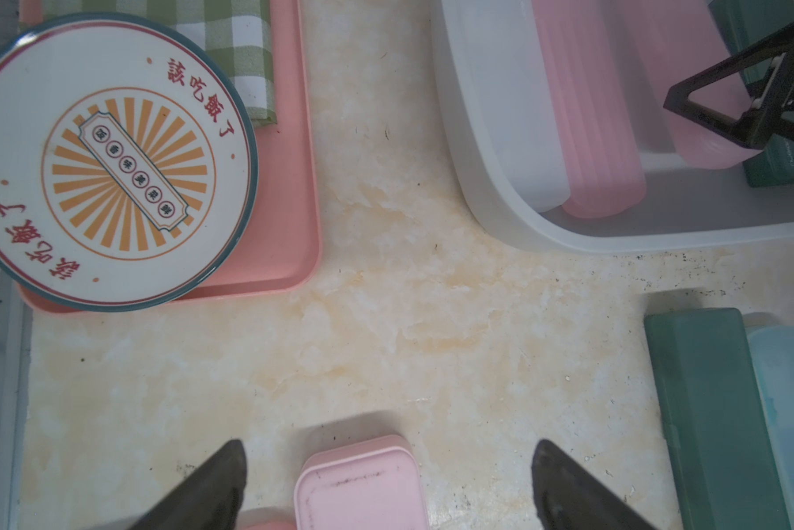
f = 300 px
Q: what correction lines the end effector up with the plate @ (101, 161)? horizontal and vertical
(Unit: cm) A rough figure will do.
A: left 21 centimeters / up 6 centimeters
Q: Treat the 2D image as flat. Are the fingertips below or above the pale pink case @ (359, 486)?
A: above
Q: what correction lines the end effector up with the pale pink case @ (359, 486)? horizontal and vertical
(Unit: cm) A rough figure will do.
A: left 1 centimeter / down 13 centimeters
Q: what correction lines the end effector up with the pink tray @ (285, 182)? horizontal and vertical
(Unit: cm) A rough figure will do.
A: left 8 centimeters / up 4 centimeters
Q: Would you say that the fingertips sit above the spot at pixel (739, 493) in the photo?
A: yes
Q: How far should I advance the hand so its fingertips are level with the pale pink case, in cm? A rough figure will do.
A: 6 centimeters
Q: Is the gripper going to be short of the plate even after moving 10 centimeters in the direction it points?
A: yes
